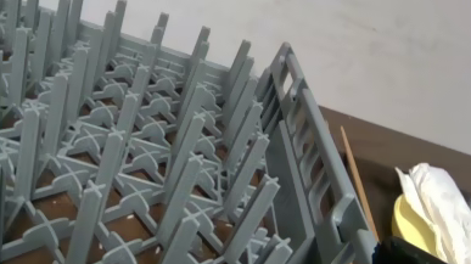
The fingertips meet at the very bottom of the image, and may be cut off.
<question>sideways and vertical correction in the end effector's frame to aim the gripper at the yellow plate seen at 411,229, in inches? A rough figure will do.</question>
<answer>9 inches right; 8 inches down.</answer>
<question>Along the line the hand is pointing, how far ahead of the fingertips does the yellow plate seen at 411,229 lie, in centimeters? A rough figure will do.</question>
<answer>Approx. 24 centimeters.</answer>
